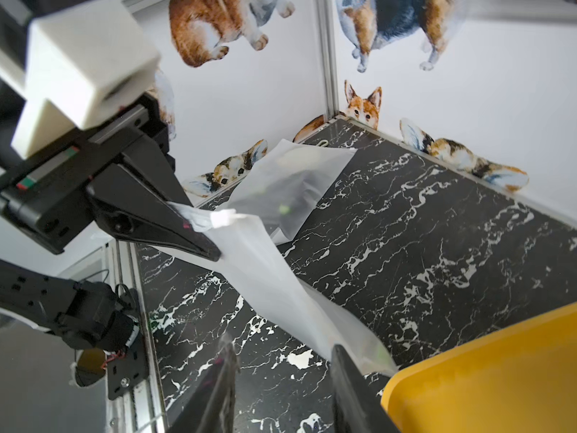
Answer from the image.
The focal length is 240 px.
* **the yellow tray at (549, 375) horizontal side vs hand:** right
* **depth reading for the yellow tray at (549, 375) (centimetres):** 29.6
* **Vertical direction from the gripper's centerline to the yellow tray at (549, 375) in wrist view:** down
